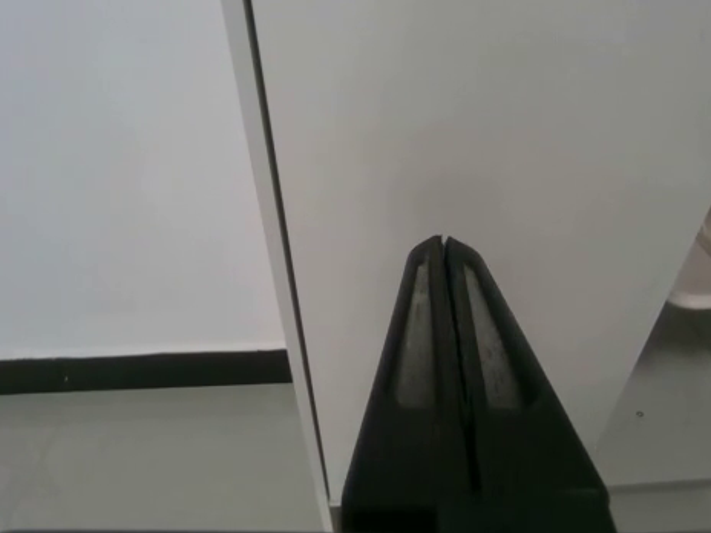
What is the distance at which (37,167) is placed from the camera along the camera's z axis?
1.835 ft

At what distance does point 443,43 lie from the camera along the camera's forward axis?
0.206 m

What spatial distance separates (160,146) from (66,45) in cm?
11.2

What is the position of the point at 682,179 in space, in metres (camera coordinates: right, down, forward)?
(0.168, -0.045, 0.243)

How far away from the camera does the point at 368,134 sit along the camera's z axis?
0.749ft

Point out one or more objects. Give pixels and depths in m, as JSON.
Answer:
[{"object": "floor", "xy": [98, 469], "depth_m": 0.679}]

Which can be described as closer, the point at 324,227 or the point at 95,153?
the point at 324,227

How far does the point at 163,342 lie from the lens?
719 mm

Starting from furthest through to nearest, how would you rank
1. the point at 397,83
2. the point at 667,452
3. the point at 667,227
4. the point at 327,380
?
1. the point at 667,452
2. the point at 327,380
3. the point at 667,227
4. the point at 397,83

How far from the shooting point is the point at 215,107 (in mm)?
509

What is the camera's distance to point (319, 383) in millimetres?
333

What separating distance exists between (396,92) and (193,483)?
605 mm

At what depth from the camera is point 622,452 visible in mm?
508

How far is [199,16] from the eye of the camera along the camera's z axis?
46.0 centimetres

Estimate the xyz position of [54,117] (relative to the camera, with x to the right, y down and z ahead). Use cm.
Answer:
(-29.3, -14.6, 52.4)

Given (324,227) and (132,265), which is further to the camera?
(132,265)

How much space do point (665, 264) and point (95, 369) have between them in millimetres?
730
